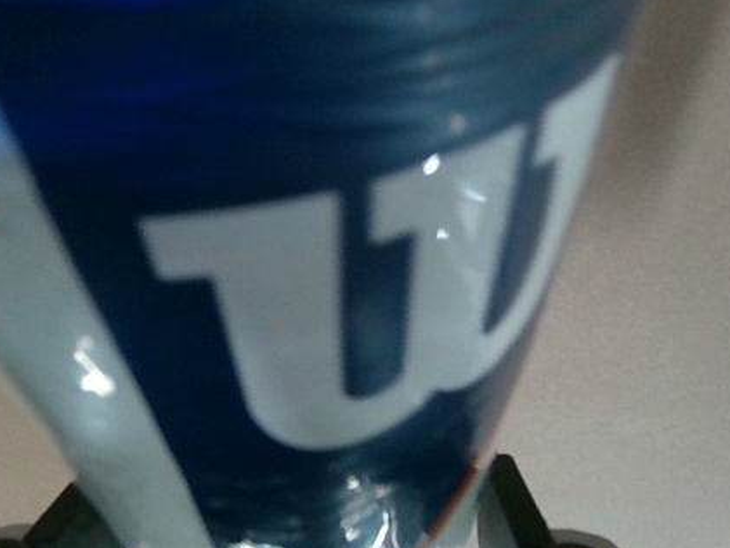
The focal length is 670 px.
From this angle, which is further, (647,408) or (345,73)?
(647,408)

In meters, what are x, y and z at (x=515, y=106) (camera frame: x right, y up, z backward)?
(0.028, 0.031, -0.123)

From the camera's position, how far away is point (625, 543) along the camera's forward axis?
28.4 cm

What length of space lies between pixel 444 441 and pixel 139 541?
3.04 inches

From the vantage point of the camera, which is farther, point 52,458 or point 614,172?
point 52,458

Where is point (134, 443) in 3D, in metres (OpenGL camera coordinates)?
(-0.053, -0.038, -0.153)

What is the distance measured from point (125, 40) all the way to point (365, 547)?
121 millimetres

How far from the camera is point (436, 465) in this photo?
6.58 inches

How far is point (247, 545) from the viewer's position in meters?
0.152

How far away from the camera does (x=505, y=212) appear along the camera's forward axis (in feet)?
0.457

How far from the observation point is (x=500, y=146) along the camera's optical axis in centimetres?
12.8

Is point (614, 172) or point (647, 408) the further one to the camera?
point (647, 408)

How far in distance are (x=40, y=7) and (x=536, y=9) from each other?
3.16 inches

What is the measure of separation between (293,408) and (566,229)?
70 mm

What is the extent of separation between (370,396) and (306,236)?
0.146ft

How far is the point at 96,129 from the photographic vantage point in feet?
0.368

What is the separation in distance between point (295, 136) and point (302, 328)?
0.135ft

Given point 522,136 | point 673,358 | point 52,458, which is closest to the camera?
point 522,136

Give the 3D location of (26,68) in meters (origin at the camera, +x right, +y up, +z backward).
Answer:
(-0.056, 0.034, -0.107)

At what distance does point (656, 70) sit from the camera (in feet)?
0.382

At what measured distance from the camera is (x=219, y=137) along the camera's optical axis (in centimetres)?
11.4

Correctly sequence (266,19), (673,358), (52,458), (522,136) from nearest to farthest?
(266,19) < (522,136) < (673,358) < (52,458)

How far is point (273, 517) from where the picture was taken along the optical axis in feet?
0.492
